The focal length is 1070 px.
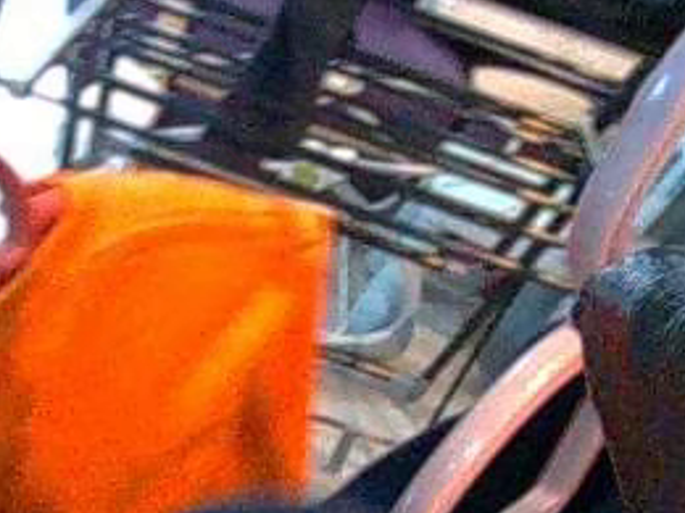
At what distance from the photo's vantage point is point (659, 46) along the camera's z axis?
7.63 inches

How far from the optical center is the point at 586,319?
4.36 inches

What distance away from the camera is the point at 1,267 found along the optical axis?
0.782 feet

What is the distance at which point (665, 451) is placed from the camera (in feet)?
0.311
